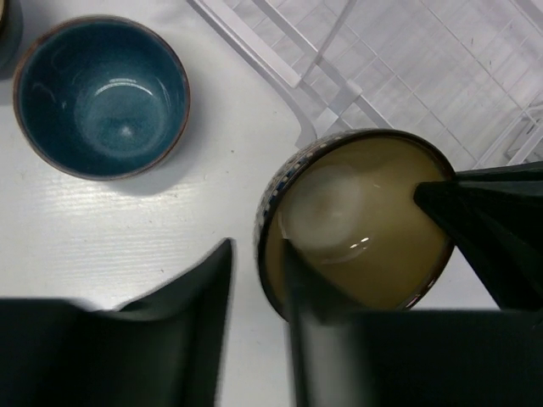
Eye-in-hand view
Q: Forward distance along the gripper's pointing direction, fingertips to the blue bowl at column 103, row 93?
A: roughly 21 centimeters
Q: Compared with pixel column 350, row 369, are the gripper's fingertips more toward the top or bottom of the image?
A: top
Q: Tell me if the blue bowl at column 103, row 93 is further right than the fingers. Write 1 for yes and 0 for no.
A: 0
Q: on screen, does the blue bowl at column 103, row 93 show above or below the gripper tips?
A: above
